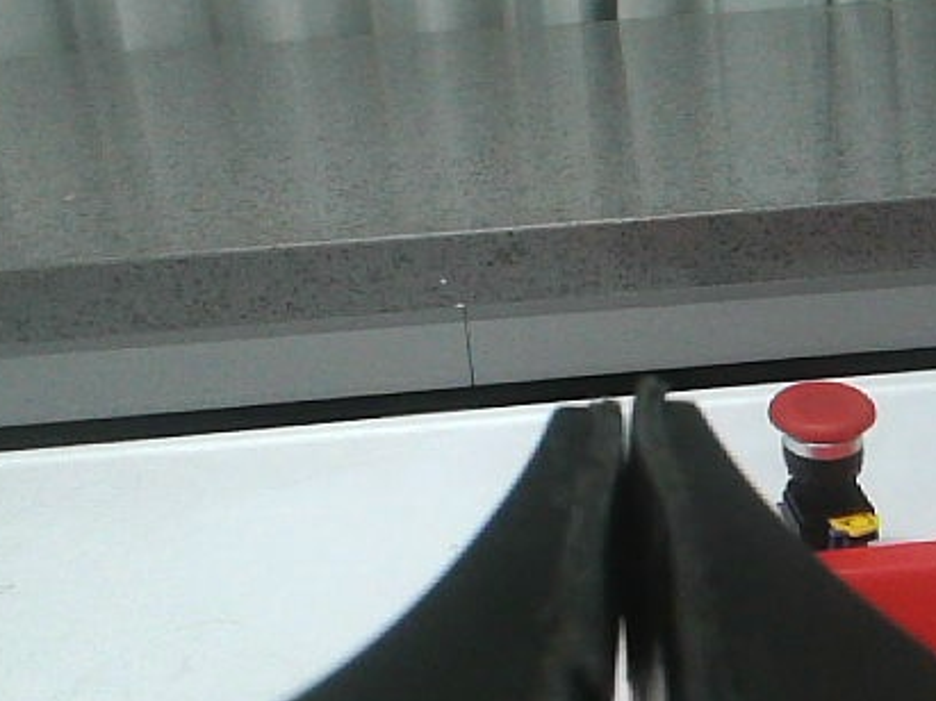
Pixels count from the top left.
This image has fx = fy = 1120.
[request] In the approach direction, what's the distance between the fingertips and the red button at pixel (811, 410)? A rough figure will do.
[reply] About 26 centimeters
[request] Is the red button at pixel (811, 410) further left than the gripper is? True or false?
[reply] False
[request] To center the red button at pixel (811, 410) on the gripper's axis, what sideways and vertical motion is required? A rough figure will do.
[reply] 7 centimeters to the right; 14 centimeters down
